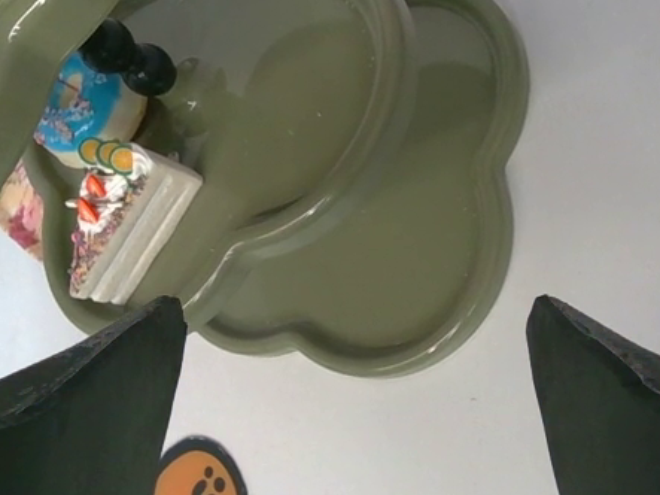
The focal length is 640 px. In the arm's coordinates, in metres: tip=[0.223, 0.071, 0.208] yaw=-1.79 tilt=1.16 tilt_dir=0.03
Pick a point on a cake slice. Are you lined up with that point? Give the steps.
Cake slice: pixel (140, 187)
Where the gripper would land, going straight down: (560, 341)
Gap right in the image ≈ -0.136 m
Gap up in the image ≈ 0.061 m
Image right, in the arm's axes = (cos(yaw), sin(yaw)) = (cos(-1.79), sin(-1.79)) = (-0.217, -0.976)
Image up, in the arm's axes = (-sin(yaw), cos(yaw)) = (0.976, -0.217)
Move = gap right × image right + gap up × image up = -0.136 × (-0.217, -0.976) + 0.061 × (0.976, -0.217) = (0.089, 0.119) m
Goal = tip + move = (0.223, 0.071) + (0.089, 0.119) = (0.312, 0.190) m
Distance to move = √(0.089² + 0.119²) = 0.149 m
Lined up (within 0.02 m)? 0.149 ≥ 0.02, so no
